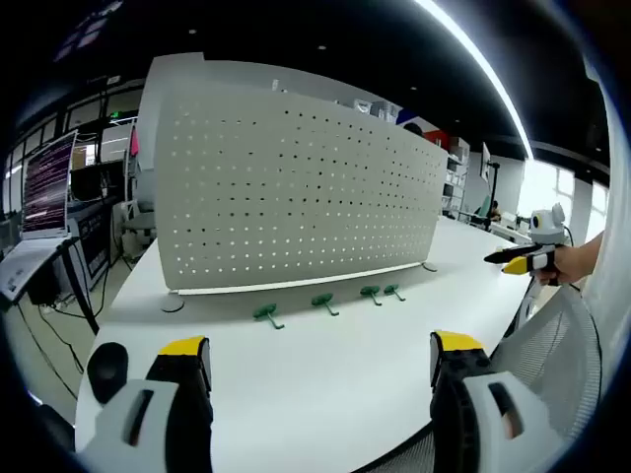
**Question:** What is the direct line distance between the pegboard at <296, 197> and the point at <210, 226>? Answer in cm. Leave out the unit.
**Answer:** 16.0

**Question:** Tell me if the pegboard at <296, 197> is nearer to the camera than 20cm. Return a boolean.
**Answer:** False

**Question:** What distance separates the point at <159, 242> from the point at <357, 412>? Answer in cm. Leave out the unit.
**Answer:** 39.0

**Question:** Please tell me the depth of the point at <217, 191> as seen from the camera. Answer in cm. Leave out the unit.
**Answer:** 30.5

**Question:** The point at <159, 242> or the point at <247, 400>: which one is nearer the camera?
**Answer:** point at <247, 400>

**Question:** How much distance separates the camera from the point at <357, 412>? Answer in cm. Leave out the unit.
**Answer:** 17.6

**Question:** I'd like to know the distance between the point at <455, 312> and the point at <217, 191>. Answer in cm. Leave out the unit.
**Answer:** 53.3

**Question:** Estimate the distance between the camera and the point at <250, 216>. Answer in cm. Leave out the unit.
**Answer:** 34.4

